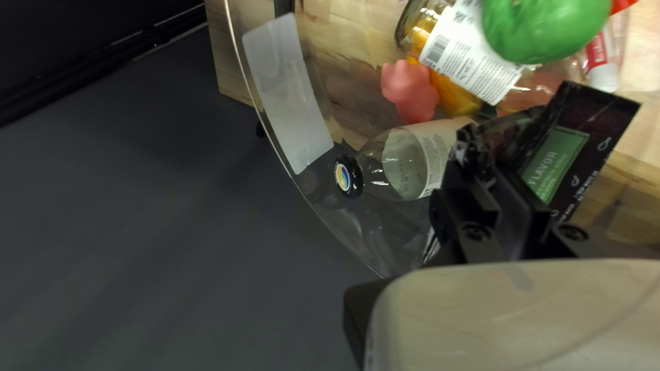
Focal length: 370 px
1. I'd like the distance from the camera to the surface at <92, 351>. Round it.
38 cm
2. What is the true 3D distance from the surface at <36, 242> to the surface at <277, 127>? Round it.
36 cm
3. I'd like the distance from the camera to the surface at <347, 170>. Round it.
33 cm
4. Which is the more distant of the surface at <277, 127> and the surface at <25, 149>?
the surface at <25, 149>
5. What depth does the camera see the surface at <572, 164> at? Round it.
15 cm
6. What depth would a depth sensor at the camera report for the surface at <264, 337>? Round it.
41 cm
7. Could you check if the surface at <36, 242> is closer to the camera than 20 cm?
no
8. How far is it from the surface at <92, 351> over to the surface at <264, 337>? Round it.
18 cm
